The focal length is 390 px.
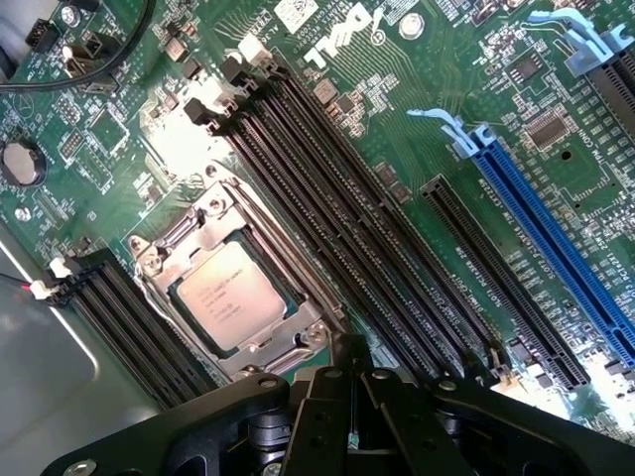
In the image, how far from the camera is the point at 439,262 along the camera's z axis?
150 mm

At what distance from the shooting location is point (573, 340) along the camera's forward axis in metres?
0.144

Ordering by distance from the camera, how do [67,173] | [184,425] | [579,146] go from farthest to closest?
[67,173], [579,146], [184,425]

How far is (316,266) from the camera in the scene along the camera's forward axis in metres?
0.162

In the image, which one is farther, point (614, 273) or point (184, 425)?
point (614, 273)

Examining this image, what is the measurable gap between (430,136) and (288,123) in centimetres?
5.3

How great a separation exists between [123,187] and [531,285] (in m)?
0.179

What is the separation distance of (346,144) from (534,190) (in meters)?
0.066

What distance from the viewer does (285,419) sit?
0.340 feet

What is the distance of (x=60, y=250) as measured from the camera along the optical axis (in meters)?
0.203

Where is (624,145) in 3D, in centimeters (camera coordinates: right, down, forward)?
(9.9, -3.1, 12.4)

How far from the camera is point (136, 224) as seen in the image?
18.5 cm

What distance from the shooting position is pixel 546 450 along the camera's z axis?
0.260 ft

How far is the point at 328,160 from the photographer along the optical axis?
151mm

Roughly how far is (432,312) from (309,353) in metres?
0.056

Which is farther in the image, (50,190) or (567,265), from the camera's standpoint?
(50,190)

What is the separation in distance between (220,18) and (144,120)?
0.055m

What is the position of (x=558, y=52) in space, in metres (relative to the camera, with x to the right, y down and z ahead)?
(0.076, -0.060, 0.122)

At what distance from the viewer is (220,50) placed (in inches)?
5.97

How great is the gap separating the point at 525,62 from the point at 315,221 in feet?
0.297

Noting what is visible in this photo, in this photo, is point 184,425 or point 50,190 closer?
point 184,425

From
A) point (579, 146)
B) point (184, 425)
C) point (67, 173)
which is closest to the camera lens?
point (184, 425)

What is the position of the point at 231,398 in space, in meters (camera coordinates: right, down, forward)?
(-0.021, 0.039, 0.097)
